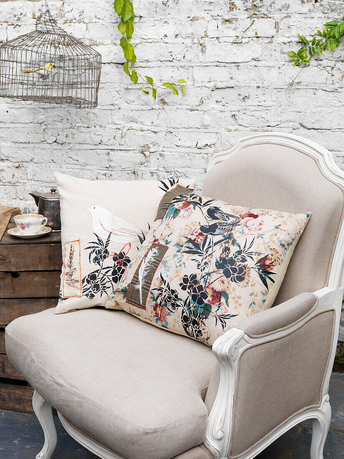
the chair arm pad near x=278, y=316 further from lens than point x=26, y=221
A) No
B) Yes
A
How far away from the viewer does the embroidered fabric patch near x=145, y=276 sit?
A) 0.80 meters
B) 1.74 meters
B
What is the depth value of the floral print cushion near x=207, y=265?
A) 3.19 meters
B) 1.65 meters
B
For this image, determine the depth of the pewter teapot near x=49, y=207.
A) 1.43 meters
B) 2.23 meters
B
